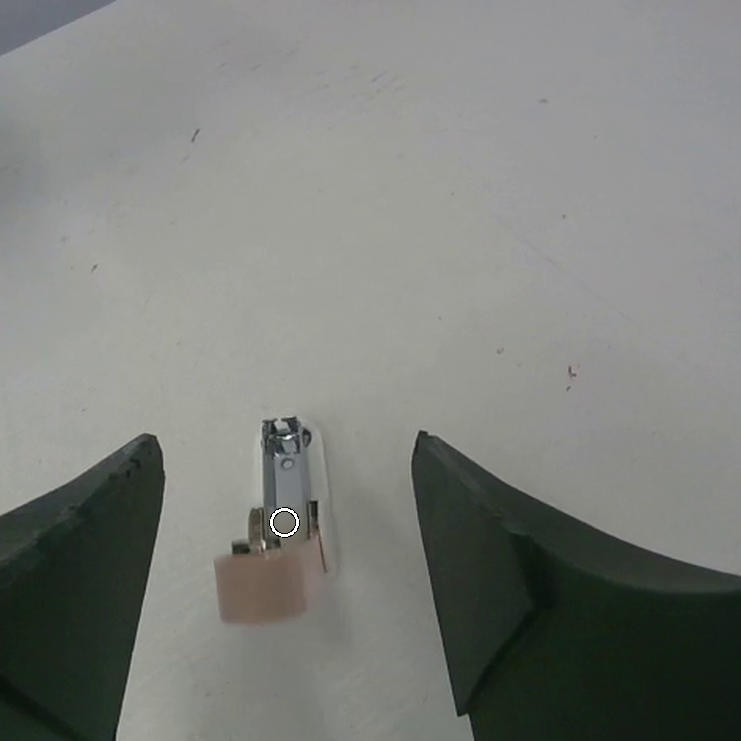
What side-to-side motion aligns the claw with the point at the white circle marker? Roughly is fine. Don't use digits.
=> left by two millimetres
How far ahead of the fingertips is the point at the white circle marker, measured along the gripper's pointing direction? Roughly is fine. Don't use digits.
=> eleven millimetres
